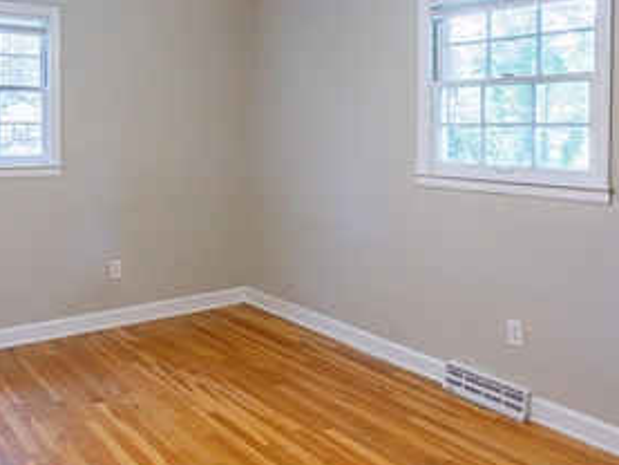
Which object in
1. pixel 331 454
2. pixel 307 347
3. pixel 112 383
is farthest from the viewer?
pixel 307 347

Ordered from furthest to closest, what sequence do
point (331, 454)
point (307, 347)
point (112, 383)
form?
point (307, 347) → point (112, 383) → point (331, 454)

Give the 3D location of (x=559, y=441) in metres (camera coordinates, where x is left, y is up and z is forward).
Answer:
(-1.06, -0.87, 3.08)

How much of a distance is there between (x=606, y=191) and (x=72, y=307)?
3163mm

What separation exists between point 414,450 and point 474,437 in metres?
0.32

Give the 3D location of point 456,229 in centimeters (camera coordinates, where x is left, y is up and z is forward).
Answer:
(-76, 4, 349)

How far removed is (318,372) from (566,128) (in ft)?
6.01

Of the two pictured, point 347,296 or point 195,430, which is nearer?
point 195,430

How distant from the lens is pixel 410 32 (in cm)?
355

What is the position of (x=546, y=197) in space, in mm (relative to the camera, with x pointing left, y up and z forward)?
(-1075, 181, 3087)

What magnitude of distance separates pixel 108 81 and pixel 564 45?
2.77 meters

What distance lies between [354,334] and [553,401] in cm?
129

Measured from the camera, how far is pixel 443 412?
10.9 ft

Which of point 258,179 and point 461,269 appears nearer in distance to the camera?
point 461,269

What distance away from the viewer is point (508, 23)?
3.15 m

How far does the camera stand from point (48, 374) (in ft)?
11.6

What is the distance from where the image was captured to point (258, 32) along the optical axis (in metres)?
4.65

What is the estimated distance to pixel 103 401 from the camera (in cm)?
325

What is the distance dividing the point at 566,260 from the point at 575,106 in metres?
0.69

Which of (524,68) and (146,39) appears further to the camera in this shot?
(146,39)

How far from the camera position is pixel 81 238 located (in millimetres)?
4152

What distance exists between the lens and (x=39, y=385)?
339 cm

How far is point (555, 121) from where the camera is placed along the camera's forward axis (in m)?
3.03
